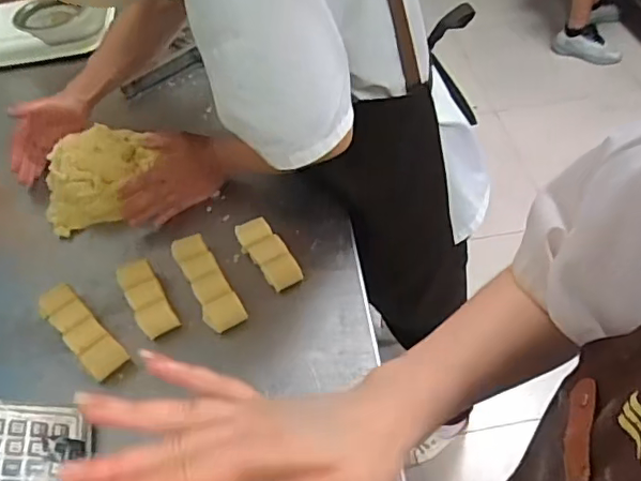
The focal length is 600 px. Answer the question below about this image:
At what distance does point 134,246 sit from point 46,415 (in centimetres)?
28.0

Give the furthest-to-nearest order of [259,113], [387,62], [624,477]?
[387,62]
[259,113]
[624,477]

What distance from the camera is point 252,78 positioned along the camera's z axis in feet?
1.929

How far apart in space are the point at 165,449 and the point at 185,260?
0.484 metres

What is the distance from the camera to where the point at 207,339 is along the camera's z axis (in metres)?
0.727

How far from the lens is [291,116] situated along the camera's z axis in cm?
60.9

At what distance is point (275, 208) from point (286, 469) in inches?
22.38

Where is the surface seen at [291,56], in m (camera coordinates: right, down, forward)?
(-0.029, -0.187, 0.608)

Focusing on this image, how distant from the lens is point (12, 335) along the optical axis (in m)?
0.735

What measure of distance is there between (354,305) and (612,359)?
0.454 m

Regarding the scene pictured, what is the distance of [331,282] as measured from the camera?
29.93 inches

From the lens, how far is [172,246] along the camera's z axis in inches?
31.27

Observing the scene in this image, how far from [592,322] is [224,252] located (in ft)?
1.844

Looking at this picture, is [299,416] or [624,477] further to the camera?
[299,416]

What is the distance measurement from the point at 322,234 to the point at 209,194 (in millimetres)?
203

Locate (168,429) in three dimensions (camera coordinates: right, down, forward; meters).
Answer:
(-0.080, 0.100, 0.323)

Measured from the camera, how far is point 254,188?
2.959 ft

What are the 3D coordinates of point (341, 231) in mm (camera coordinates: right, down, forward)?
(29, -12, 812)

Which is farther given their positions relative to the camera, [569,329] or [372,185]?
[372,185]

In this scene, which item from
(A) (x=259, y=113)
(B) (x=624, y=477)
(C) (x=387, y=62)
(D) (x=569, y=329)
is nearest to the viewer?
(B) (x=624, y=477)

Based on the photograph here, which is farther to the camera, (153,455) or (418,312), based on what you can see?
(418,312)

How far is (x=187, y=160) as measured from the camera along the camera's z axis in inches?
34.51

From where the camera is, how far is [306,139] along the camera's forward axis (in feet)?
2.030
